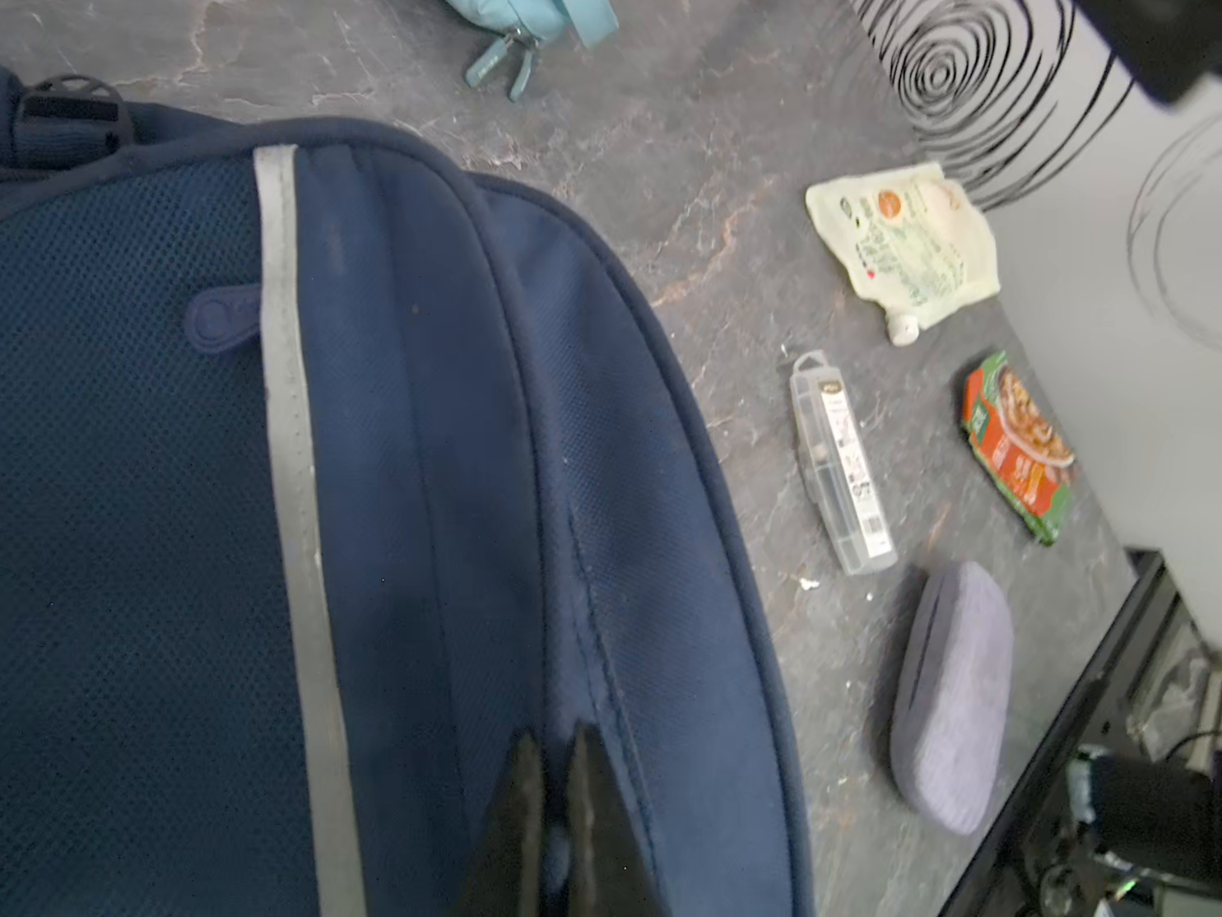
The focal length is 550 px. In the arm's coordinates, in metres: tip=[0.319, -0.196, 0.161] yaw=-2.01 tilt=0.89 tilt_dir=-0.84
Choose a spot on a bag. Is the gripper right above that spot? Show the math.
Bag: at (292, 514)
Spot straight below the gripper: (553, 754)
Gap right in the image ≈ -0.046 m
Gap up in the image ≈ 0.041 m
Image right, in the arm's axes = (cos(yaw), sin(yaw)) = (cos(-2.01), sin(-2.01)) = (-0.425, -0.905)
Image up, in the arm's axes = (-sin(yaw), cos(yaw)) = (0.905, -0.425)
Move = gap right × image right + gap up × image up = -0.046 × (-0.425, -0.905) + 0.041 × (0.905, -0.425) = (0.057, 0.024) m
Target = tip + move = (0.319, -0.196) + (0.057, 0.024) = (0.376, -0.172) m
Length of the move = √(0.057² + 0.024²) = 0.062 m
Lined up (within 0.02 m)? 0.062 ≥ 0.02, so no
